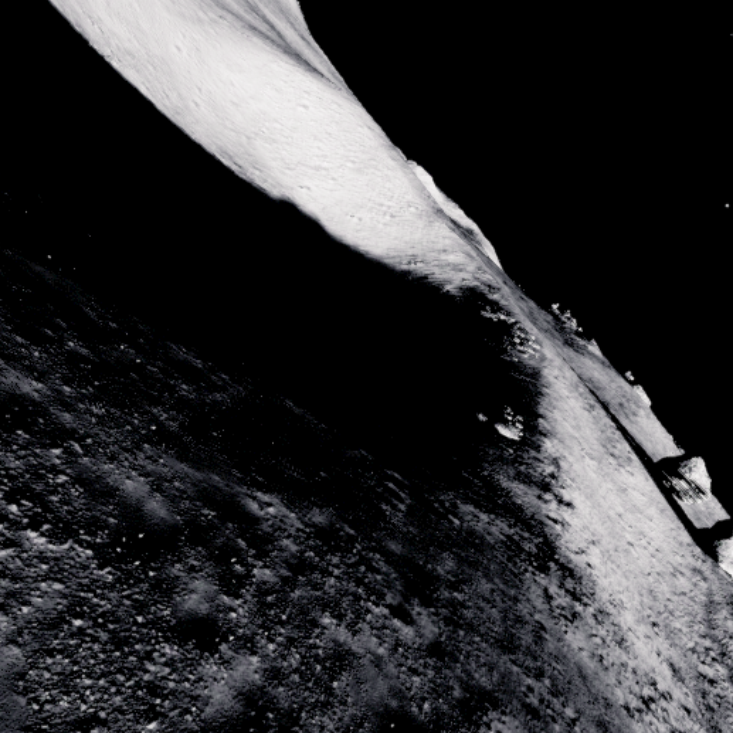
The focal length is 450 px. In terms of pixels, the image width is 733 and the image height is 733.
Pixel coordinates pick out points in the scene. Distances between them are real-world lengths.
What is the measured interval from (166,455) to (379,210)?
74.8m

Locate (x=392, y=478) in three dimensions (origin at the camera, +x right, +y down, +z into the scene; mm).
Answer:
(798, 3474, 14281)

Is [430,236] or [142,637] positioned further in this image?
[430,236]

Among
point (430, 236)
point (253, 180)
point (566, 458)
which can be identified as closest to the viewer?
point (566, 458)

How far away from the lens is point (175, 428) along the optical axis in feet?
23.2

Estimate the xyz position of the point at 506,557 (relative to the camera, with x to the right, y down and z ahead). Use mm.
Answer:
(5361, 7276, 17577)

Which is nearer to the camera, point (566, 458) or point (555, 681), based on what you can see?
point (555, 681)

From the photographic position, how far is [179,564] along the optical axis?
536cm

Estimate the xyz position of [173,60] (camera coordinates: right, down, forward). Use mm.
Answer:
(-26352, -41966, 60709)

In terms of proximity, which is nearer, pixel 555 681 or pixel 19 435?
pixel 19 435

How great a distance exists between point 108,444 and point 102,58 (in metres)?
62.5

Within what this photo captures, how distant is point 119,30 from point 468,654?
7190 cm

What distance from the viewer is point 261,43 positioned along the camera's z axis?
7655 centimetres

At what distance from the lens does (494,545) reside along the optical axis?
17.5 m

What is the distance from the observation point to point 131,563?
4.83 meters

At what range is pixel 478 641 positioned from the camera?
11011 mm

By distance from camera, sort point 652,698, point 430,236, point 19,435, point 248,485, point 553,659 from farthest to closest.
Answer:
point 430,236, point 652,698, point 553,659, point 248,485, point 19,435

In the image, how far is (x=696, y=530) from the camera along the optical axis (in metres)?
65.9

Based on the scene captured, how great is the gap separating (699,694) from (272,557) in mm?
43687

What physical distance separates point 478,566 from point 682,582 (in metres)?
50.1

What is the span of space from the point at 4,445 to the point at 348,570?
5859mm

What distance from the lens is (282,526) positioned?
760 cm

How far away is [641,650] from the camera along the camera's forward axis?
2627cm
